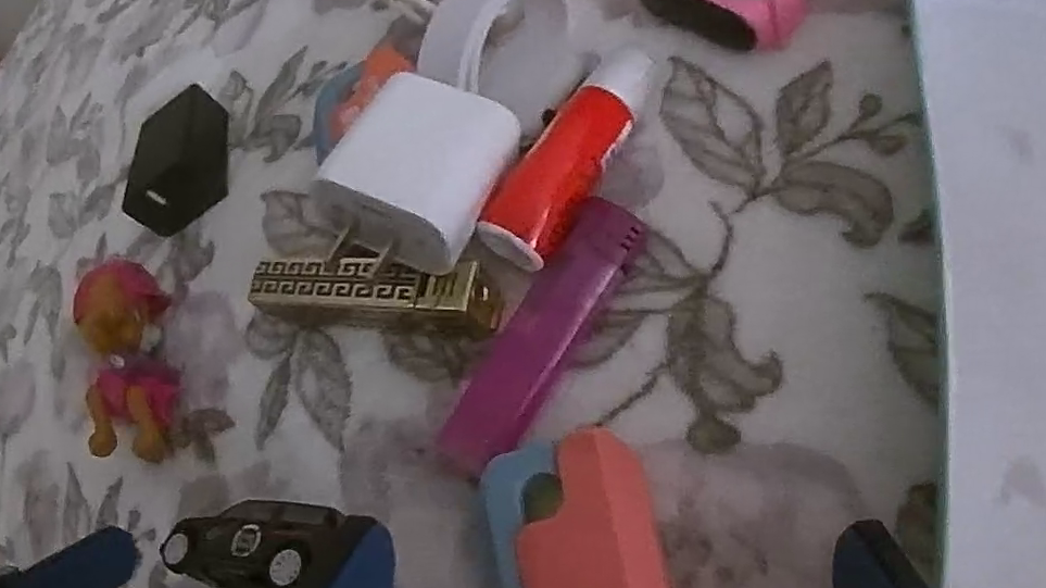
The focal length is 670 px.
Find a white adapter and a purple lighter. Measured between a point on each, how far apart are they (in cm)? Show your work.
White adapter: pixel (411, 175), depth ≈ 15.4 cm
Purple lighter: pixel (514, 382), depth ≈ 17.1 cm
Gap across the image ≈ 5.6 cm
Depth gap = 17.1 − 15.4 = 1.7 cm
Straight-line distance = √(gap across the image² + depth gap²) = √(5.6² + 1.7²) = 5.9 cm
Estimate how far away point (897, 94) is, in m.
0.178
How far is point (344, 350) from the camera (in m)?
0.198
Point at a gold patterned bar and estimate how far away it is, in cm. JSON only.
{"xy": [332, 288], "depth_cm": 18.3}
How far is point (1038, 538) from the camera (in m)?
0.131
